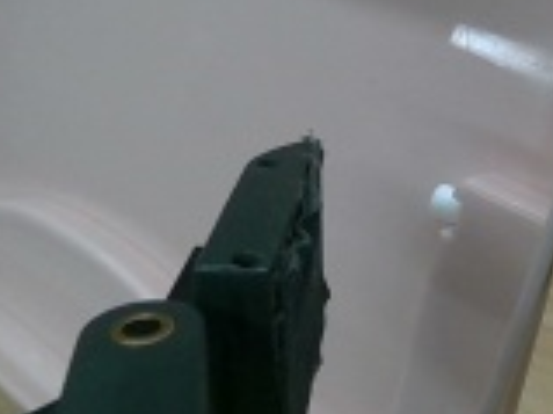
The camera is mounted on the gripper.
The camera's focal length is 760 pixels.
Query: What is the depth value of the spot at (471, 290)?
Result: Somewhere near 12.5 centimeters.
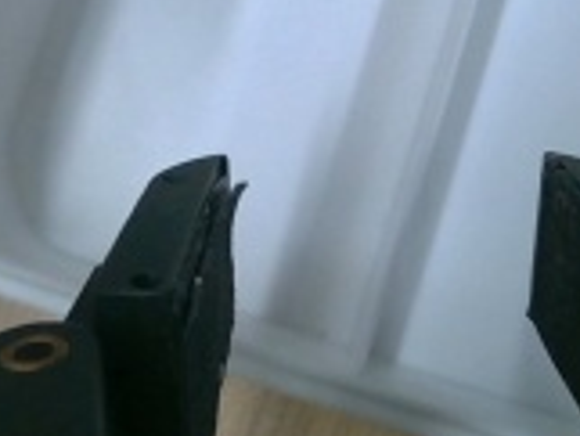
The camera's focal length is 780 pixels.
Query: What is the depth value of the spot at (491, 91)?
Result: Somewhere near 14.3 centimeters.
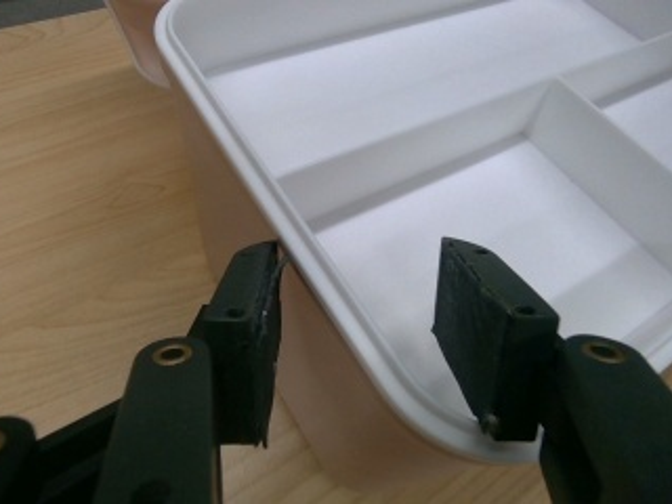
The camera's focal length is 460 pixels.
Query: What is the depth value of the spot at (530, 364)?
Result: Somewhere near 6.8 centimeters.
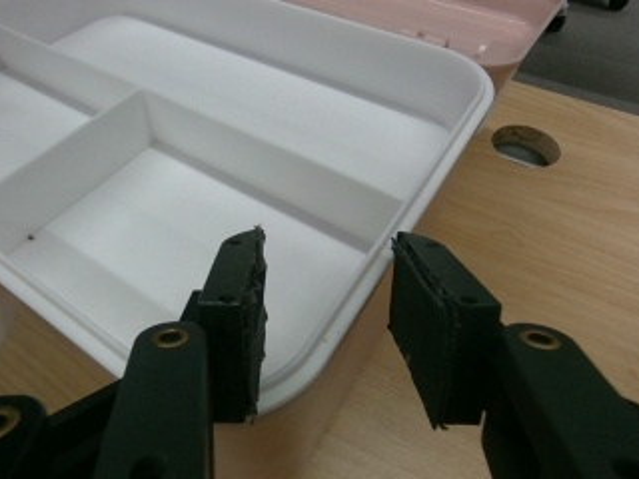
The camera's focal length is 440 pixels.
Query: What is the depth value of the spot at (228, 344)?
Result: Somewhere near 6.7 centimeters.
